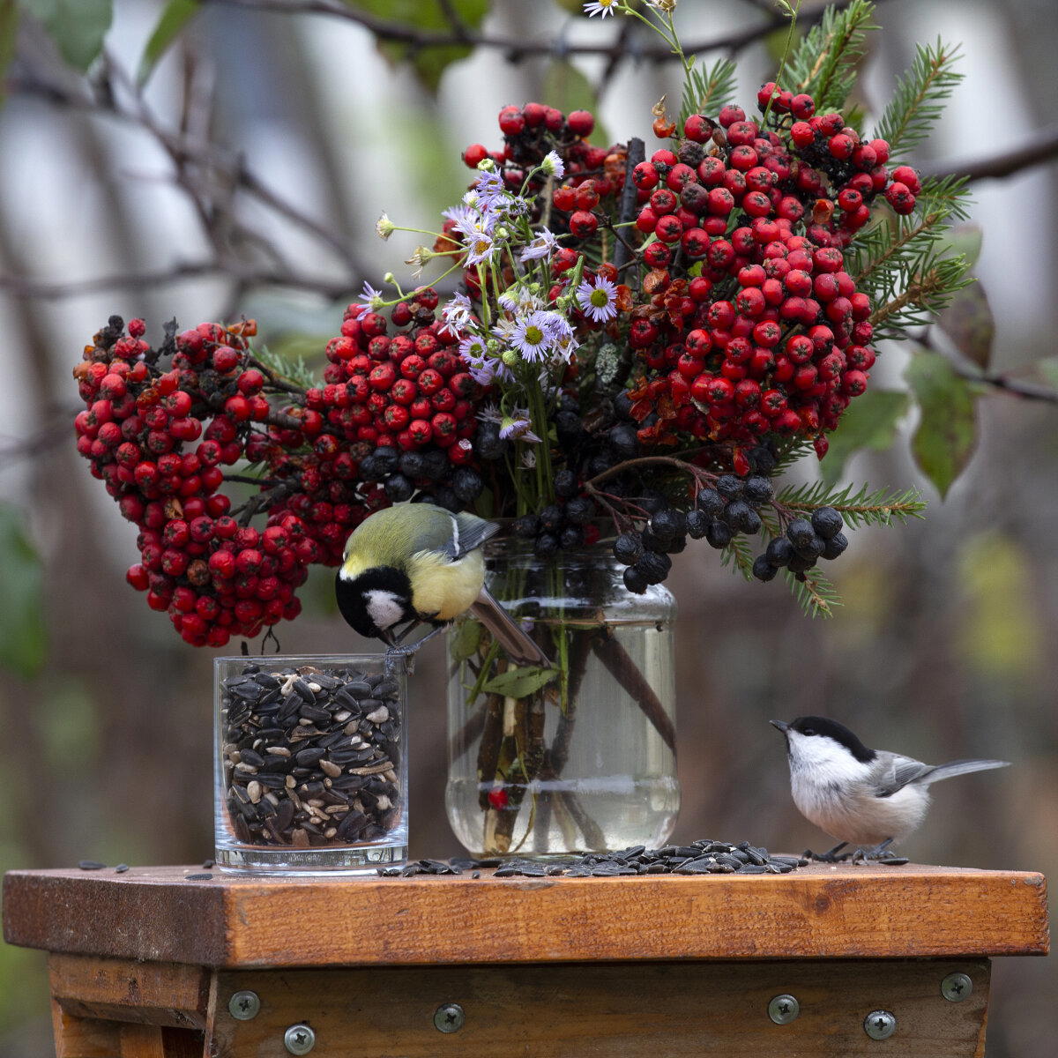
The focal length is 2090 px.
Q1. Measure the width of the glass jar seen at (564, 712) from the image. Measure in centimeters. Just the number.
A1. 10.9

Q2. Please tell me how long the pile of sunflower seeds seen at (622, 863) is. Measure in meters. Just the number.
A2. 0.194

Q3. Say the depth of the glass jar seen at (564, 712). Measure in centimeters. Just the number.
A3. 101.6

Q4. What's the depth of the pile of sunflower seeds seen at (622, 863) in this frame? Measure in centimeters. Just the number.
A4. 94.8

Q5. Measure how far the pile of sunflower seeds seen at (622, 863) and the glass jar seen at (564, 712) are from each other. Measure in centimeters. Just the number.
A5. 9.5

